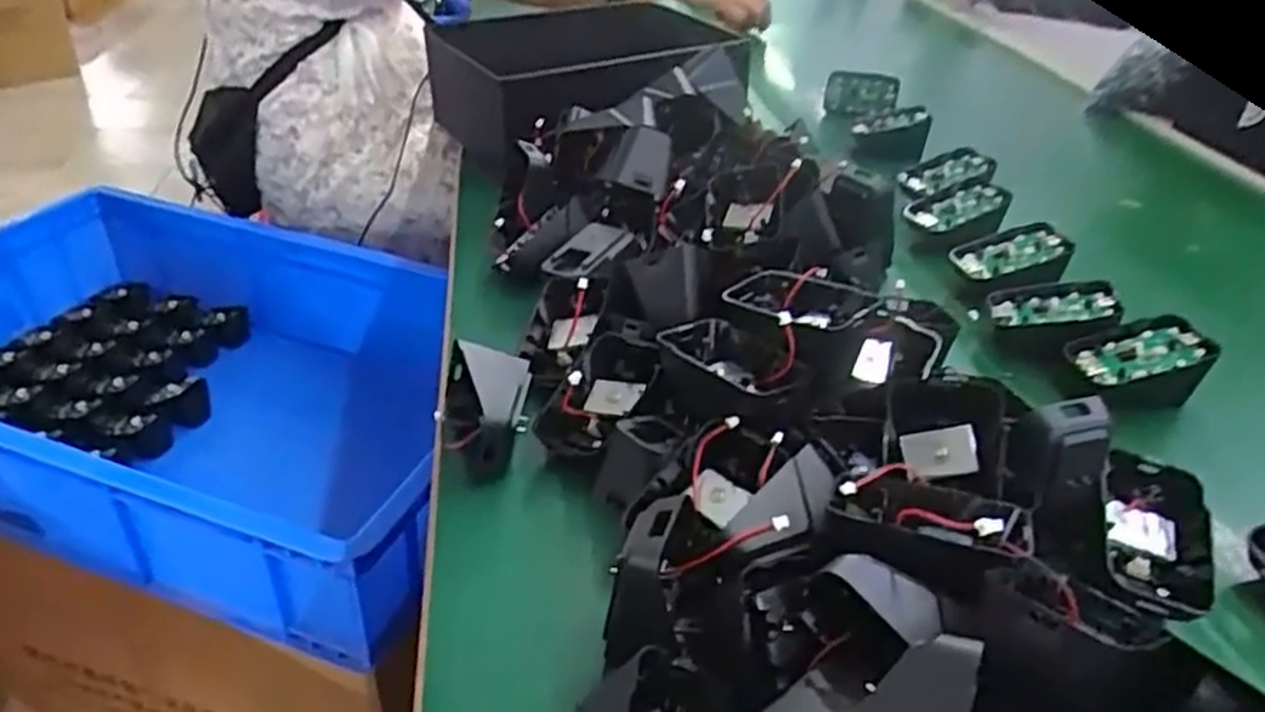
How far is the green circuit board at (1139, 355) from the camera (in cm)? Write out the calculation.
Opposite edges: (1079, 371), (1202, 338)
True span ≈ 7.1 cm
Span in the image = √((1202 - 1079)² + (371 - 338)²) = 127 px
Focal length ≈ 870 px
Distance from the camera = focal length · true span / span in the image = 870 · 7.1 / 127 = 48.6 cm
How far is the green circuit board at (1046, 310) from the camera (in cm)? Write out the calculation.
Opposite edges: (990, 313), (1116, 302)
True span ≈ 7.7 cm
Span in the image = √((1116 - 990)² + (313 - 302)²) = 126 px
Distance from the camera = focal length · true span / span in the image = 870 · 7.7 / 126 = 53.2 cm
